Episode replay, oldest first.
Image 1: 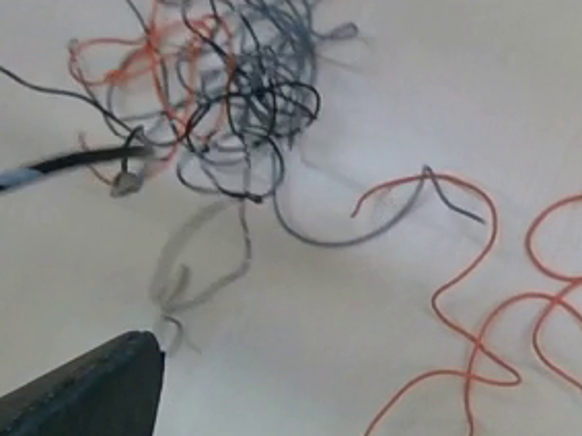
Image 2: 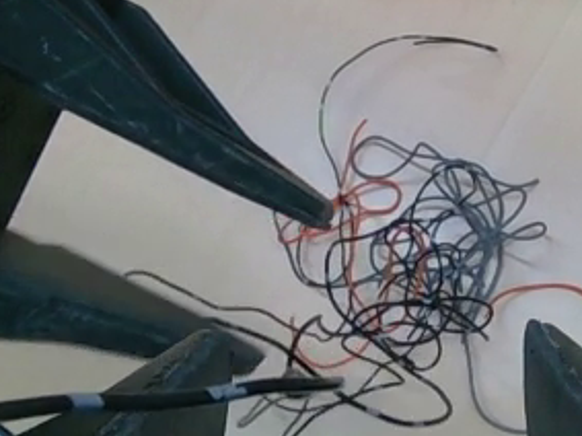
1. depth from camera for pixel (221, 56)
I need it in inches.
19.8
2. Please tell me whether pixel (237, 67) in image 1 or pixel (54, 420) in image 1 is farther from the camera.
pixel (237, 67) in image 1
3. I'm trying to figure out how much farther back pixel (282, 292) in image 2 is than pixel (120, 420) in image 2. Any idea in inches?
13.6
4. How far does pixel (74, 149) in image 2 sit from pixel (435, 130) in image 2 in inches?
8.8
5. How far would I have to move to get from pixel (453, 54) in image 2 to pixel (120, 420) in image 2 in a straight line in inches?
15.2
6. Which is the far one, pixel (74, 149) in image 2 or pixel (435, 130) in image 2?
pixel (74, 149) in image 2
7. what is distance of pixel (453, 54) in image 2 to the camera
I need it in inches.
17.8
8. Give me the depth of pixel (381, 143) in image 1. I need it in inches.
15.9
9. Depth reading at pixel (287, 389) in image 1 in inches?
15.6
